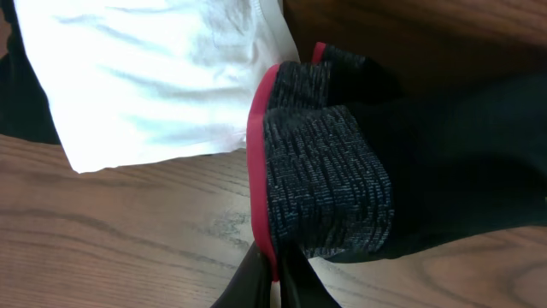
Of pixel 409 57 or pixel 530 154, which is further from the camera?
pixel 409 57

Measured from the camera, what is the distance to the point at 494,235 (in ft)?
0.932

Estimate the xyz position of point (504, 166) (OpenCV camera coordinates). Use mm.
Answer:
(180, 10, 215)

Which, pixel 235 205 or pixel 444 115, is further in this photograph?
pixel 235 205

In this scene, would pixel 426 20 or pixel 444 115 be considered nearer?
pixel 444 115

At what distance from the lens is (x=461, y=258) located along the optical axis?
0.945ft

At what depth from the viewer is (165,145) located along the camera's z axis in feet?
0.685

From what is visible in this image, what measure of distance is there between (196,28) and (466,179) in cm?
23.1

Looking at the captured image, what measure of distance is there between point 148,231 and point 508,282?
0.386 metres

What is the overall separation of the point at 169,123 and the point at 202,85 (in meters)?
0.039

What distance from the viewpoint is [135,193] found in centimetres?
29.2

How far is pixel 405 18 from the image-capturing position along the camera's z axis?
259 mm

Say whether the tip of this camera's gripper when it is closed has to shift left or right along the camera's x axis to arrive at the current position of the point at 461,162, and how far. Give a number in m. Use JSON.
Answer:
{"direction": "right", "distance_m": 0.143}

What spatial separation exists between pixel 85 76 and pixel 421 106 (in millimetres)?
244

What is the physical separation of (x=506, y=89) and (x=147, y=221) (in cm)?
35.4

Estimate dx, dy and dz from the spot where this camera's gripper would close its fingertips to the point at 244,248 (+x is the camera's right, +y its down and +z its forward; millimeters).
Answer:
(-32, 67, 201)

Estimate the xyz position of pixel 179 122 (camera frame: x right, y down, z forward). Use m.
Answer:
(-0.072, -0.023, 0.209)

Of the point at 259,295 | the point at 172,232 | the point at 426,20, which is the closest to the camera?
the point at 259,295

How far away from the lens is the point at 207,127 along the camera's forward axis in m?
0.221

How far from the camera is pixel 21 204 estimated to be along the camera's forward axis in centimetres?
29.8

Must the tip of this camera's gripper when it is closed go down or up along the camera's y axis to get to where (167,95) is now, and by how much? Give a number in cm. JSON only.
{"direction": "up", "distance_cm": 7.6}

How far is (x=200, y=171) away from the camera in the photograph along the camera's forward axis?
0.286 meters

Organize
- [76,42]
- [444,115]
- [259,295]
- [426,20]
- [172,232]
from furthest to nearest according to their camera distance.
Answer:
[172,232]
[426,20]
[444,115]
[76,42]
[259,295]

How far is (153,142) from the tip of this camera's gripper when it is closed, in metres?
0.145

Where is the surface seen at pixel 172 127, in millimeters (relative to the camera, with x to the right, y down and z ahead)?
(-77, -19, 207)

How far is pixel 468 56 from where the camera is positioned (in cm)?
26.2

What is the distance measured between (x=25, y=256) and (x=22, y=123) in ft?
0.567
